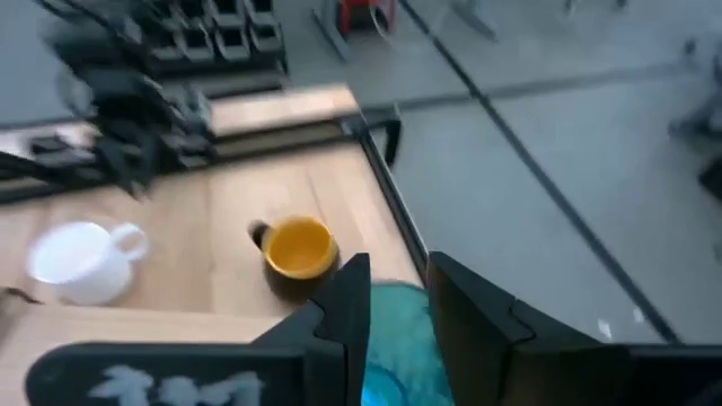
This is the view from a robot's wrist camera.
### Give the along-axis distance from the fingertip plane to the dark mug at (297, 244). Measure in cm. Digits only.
34.2

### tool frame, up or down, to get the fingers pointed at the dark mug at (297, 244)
down

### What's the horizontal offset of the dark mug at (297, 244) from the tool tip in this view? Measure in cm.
left: 9.9

